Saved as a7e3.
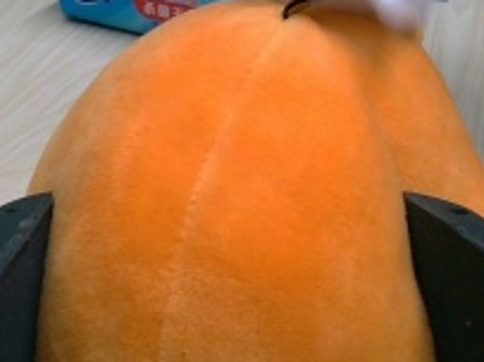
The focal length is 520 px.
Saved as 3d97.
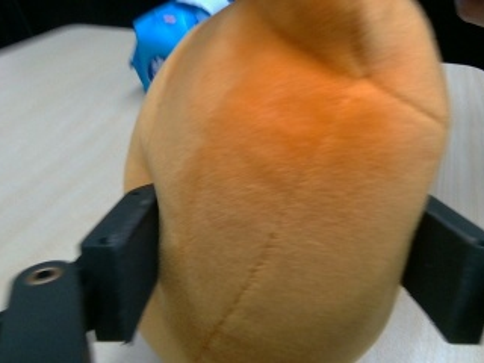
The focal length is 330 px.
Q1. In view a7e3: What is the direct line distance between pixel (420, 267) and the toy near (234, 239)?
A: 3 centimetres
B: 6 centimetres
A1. A

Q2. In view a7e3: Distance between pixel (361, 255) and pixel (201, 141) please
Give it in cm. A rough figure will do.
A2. 3 centimetres.

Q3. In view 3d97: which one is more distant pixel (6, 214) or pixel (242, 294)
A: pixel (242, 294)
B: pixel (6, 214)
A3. B

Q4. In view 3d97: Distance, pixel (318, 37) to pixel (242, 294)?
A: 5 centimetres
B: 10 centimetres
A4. A

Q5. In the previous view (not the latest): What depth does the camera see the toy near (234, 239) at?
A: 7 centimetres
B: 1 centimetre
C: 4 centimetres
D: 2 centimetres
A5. A

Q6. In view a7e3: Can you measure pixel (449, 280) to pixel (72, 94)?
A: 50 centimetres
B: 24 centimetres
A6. B

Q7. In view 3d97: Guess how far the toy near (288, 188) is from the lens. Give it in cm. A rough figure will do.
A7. 6 centimetres.

